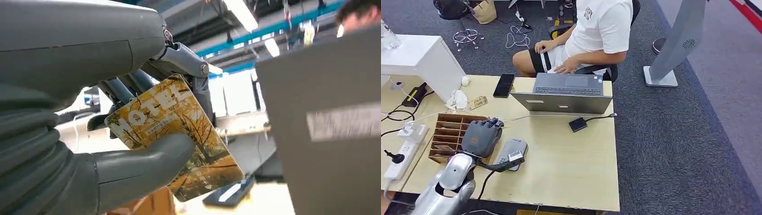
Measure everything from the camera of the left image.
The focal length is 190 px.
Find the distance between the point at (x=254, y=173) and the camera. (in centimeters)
230.8
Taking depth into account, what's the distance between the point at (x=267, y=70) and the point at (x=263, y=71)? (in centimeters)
0.4
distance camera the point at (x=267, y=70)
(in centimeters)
19.6
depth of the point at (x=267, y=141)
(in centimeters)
230.2
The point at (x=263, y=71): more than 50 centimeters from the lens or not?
no
